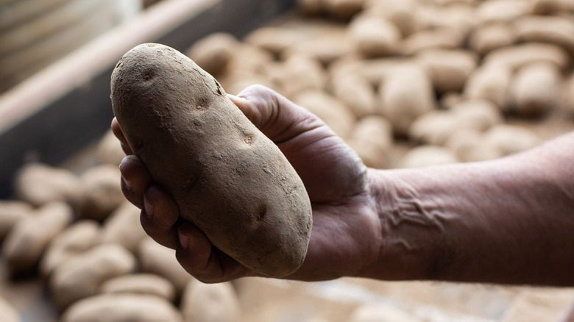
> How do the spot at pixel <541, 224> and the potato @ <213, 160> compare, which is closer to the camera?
The potato @ <213, 160> sits closer.
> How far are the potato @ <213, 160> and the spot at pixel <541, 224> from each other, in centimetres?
Somewhere around 26.7cm.
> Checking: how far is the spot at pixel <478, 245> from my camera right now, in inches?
The depth is 24.2in.
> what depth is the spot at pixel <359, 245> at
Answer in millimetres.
580mm, roughly.
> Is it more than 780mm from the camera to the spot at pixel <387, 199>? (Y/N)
N
